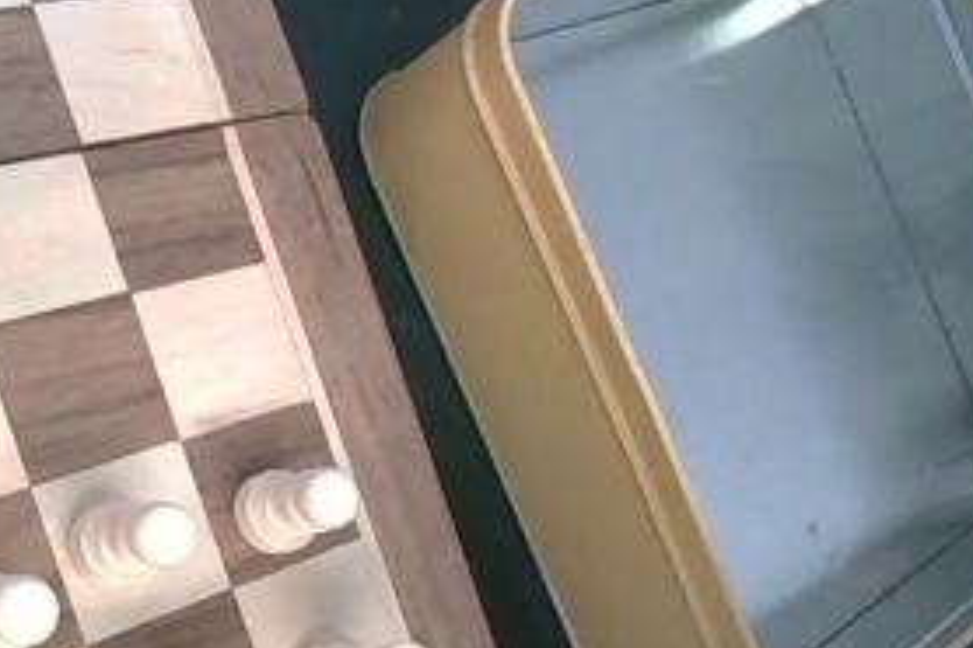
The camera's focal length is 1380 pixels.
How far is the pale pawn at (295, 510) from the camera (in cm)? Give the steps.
Physical size ≈ 2.4 cm
Opposite edges: (235, 514), (358, 506)
Apparent size = √((358 − 235)² + (514 − 506)²) = 123 px
Distance from the camera = focal length × physical size / apparent size = 1380 × 2.4 / 123 = 26.9 cm
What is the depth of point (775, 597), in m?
0.374
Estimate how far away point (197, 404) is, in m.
0.263
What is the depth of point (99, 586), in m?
0.246
